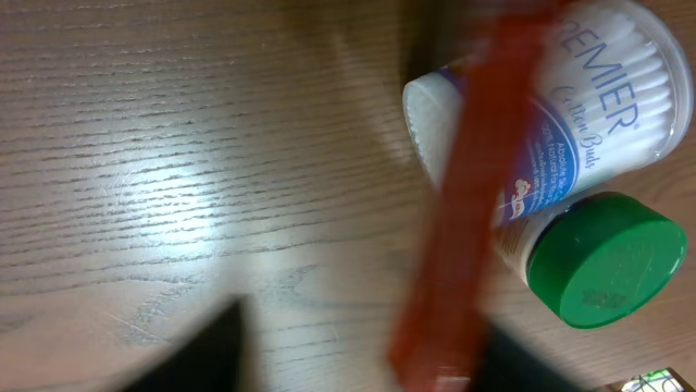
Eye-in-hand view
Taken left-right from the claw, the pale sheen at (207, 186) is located 7 cm to the left.
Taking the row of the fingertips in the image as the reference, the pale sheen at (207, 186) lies above it.
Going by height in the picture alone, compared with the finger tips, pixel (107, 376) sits lower.
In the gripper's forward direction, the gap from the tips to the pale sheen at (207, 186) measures 10 cm.
